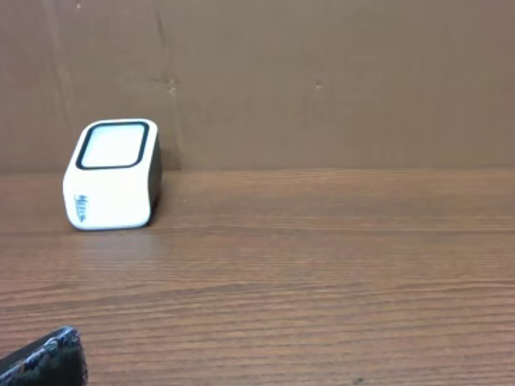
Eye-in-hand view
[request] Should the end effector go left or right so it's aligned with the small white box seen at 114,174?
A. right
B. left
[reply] B
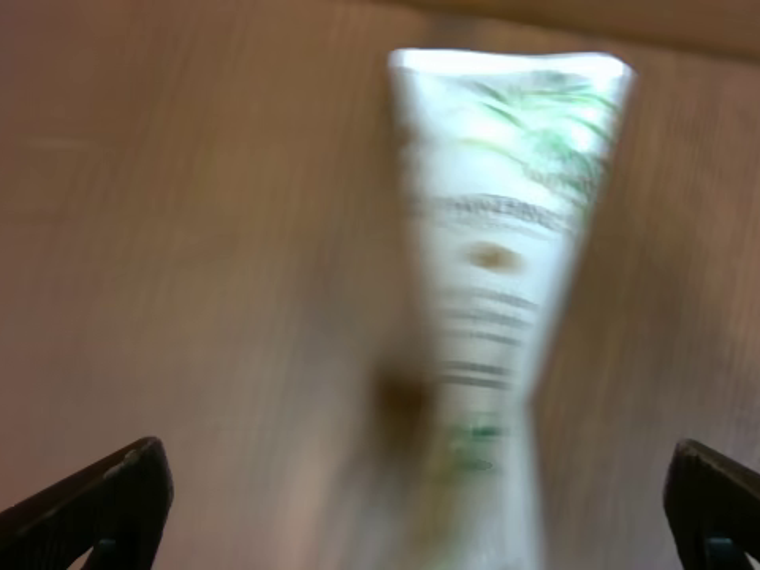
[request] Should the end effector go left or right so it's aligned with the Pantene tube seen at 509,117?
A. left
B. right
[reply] B
